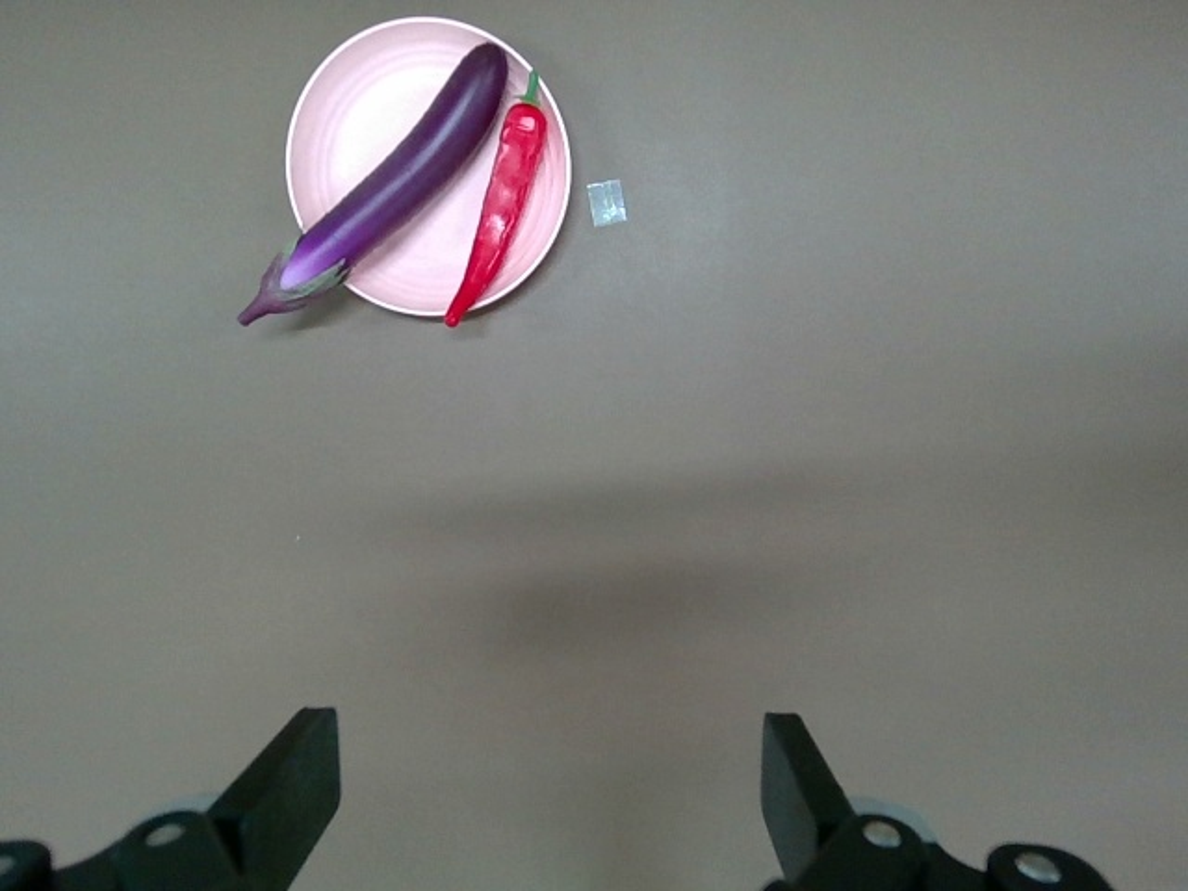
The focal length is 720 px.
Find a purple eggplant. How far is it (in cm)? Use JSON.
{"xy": [442, 140], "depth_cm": 47.3}
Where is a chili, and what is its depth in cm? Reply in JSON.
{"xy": [526, 125], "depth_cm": 48.2}
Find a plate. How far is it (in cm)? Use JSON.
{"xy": [374, 88], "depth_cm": 50.4}
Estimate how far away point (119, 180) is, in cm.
52.3
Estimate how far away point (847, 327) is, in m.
0.528
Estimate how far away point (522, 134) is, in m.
0.483
